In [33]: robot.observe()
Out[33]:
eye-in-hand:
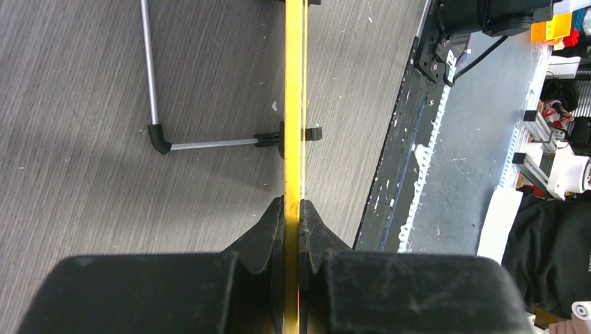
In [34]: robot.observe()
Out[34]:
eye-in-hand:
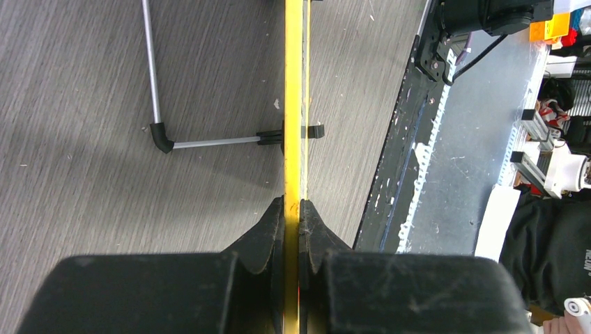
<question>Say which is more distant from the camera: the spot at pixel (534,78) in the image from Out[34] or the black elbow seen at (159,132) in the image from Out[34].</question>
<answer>spot at pixel (534,78) in the image from Out[34]</answer>
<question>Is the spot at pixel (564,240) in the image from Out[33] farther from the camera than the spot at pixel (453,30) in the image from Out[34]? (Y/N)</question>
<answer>Y</answer>
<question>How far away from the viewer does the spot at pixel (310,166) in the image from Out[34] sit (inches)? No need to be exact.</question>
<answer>14</answer>
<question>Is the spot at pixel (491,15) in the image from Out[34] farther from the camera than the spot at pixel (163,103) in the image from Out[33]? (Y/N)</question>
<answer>Y</answer>
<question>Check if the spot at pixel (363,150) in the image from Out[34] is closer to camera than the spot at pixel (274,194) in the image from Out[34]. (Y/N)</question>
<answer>N</answer>
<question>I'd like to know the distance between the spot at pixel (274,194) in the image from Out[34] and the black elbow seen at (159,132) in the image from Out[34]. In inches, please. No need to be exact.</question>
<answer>5</answer>
